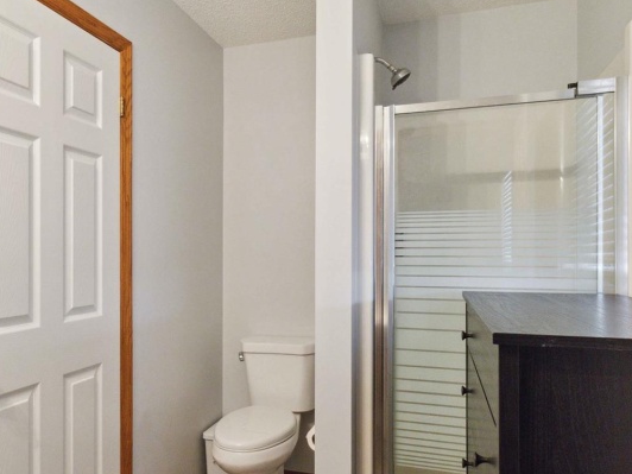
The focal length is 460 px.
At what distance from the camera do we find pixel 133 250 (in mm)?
1832

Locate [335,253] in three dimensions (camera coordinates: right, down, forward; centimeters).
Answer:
(6, 6, 159)

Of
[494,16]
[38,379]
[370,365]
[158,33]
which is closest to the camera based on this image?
[38,379]

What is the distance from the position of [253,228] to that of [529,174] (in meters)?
1.43

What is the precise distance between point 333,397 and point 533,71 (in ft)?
6.14

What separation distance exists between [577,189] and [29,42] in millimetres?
1843

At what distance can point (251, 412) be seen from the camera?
2.18 meters

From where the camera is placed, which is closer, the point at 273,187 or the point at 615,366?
the point at 615,366

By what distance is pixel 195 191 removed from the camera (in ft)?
7.74

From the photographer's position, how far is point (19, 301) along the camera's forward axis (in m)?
1.29

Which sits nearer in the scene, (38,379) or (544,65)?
(38,379)

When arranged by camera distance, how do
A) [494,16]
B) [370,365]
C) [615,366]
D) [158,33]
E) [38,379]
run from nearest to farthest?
[615,366] < [38,379] < [370,365] < [158,33] < [494,16]

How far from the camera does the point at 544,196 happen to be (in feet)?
5.61

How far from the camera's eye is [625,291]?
5.14 feet

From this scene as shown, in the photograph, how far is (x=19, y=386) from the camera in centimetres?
128

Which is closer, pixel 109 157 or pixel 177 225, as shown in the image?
pixel 109 157

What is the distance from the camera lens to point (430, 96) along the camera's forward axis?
8.27 feet

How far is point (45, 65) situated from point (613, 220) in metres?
1.88

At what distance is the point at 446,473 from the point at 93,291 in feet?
4.75

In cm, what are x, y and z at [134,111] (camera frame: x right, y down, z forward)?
(-76, -52, 187)

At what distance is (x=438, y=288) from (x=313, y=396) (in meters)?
0.95

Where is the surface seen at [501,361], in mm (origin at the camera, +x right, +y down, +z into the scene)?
(280, 192, 737)

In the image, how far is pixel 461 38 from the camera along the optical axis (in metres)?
2.50
